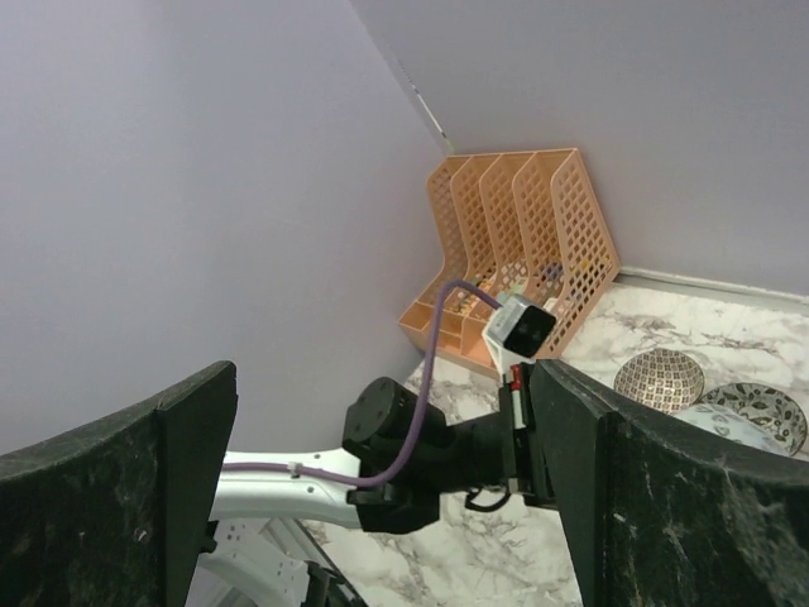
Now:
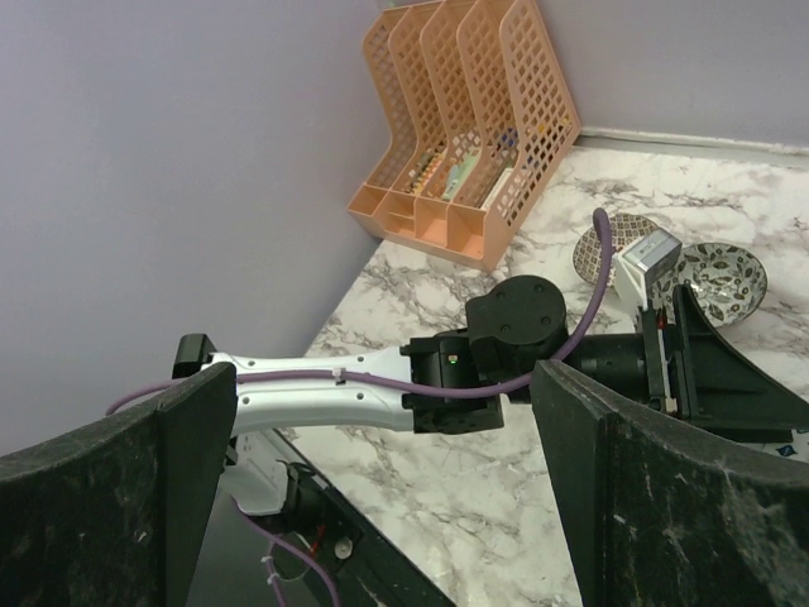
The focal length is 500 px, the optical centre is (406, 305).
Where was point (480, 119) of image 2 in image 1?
[529, 253]
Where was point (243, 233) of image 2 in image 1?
[303, 335]
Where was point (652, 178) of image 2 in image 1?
[689, 318]
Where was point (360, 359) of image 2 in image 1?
moved
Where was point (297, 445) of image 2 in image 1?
[327, 551]
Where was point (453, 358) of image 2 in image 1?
moved
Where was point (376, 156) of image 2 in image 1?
[428, 277]
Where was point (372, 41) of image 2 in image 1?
[435, 180]
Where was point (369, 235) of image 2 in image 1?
[416, 349]
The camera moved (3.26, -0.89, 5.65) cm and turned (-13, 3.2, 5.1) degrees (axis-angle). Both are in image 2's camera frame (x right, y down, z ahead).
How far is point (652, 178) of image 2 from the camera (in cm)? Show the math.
In image 1: (689, 318)
Lens distortion: small
Without the rotation = (689, 318) rotated by (13, -3.2, -5.1) degrees = (655, 180)
Shift in x = 655 - 652 = 3 px, too small to triangulate
Depth by eye ~ 74.9 cm
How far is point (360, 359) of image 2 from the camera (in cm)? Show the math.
In image 1: it moved, so can't triangulate
Depth by eye ~ 42.3 cm
